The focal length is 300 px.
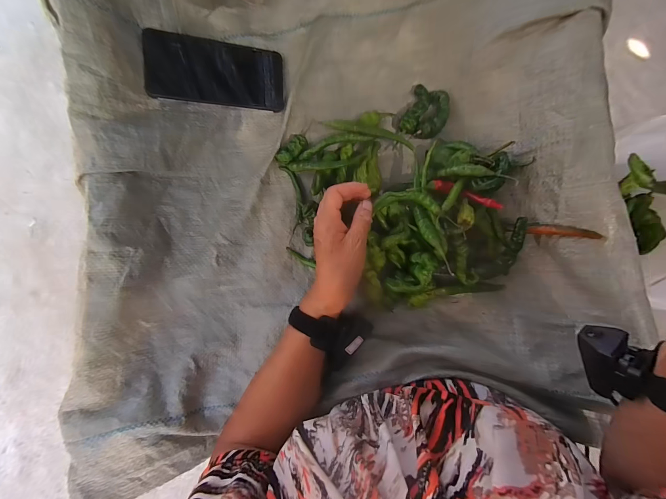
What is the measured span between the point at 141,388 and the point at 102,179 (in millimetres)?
249

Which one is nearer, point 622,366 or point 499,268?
point 622,366

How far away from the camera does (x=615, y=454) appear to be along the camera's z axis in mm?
289

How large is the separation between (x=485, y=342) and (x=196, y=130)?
46.1 cm

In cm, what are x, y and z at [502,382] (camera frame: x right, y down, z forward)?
(19.9, 15.5, 34.7)

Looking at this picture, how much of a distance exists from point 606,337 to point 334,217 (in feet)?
0.909

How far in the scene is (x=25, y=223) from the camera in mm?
937

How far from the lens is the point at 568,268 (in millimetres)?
360

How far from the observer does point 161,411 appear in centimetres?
34.5

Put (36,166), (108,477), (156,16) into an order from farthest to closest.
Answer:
(36,166)
(156,16)
(108,477)

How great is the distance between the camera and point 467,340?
1.204 feet

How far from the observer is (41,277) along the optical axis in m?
0.917

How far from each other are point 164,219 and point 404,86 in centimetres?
37.8

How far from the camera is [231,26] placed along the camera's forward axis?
41.6 cm

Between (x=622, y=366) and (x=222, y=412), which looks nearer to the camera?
(x=622, y=366)

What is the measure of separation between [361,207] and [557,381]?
0.987ft

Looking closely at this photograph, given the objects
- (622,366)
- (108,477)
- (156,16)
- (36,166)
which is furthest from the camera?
(36,166)

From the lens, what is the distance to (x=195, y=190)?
413 mm

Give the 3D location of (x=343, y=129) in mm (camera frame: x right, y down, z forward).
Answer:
(14, -162, 399)

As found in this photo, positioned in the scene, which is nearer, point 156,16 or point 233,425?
point 233,425

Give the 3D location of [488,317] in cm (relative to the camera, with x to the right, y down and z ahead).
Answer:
(20.1, 8.8, 38.2)

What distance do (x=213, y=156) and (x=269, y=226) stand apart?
0.127m

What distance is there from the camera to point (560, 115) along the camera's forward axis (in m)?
0.341
